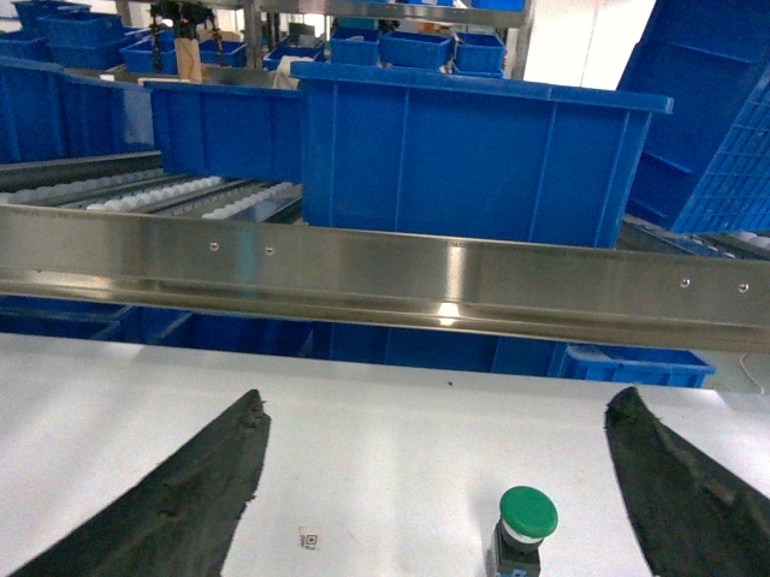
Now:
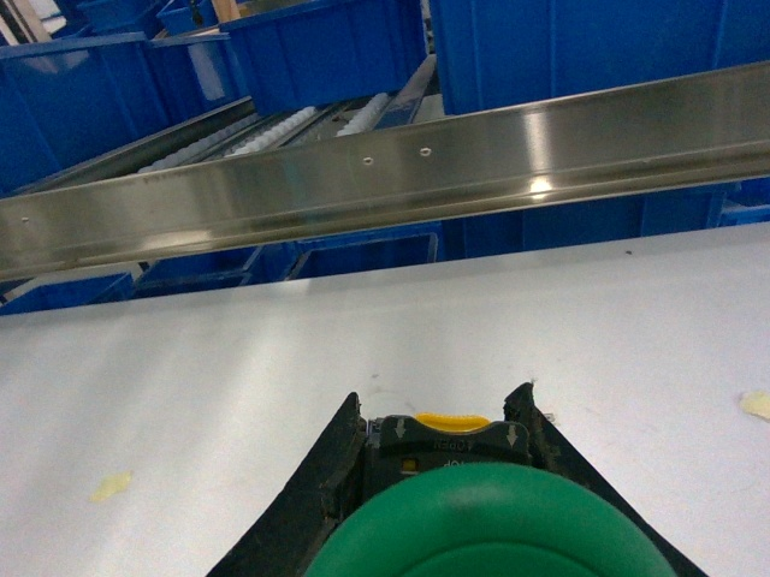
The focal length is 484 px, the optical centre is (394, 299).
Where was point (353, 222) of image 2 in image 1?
[190, 300]
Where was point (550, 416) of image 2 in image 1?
[313, 538]
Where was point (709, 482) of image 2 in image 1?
out of view
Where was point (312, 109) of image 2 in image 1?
[217, 180]
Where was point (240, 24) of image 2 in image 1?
[164, 86]
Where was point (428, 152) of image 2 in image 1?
[272, 251]
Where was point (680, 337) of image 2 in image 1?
[464, 476]
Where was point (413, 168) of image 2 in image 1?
[256, 263]
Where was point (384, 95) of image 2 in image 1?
[287, 184]
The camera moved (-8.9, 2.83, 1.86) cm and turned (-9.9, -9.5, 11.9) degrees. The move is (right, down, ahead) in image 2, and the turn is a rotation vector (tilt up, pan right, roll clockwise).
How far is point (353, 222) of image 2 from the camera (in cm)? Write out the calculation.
In image 1: (190, 300)
Lens distortion: small
Without the rotation = (190, 300) rotated by (9.9, 9.5, -11.9) degrees = (273, 251)
Disparity in x = 273 − 353 = -80 px
Pixels from centre = 273 − 394 = -121 px
Depth = (focal length × move right − pixels from centre × move ahead) / disparity = (484 × (-8.9) − (-121) × 1.86) / (-80) = (-4307.6 − (-225.06)) / (-80) = -4082.54 / (-80) = 51.0 cm
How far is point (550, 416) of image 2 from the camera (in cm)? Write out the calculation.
In image 1: (313, 538)
Lens distortion: small
Without the rotation = (313, 538) rotated by (9.9, 9.5, -11.9) degrees = (435, 443)
Disparity in x = 435 − 550 = -115 px
Pixels from centre = 435 − 394 = 41 px
Depth = (focal length × move right − pixels from centre × move ahead) / disparity = (484 × (-8.9) − 41 × 1.86) / (-115) = (-4307.6 − 76.26) / (-115) = -4383.86 / (-115) = 38.1 cm
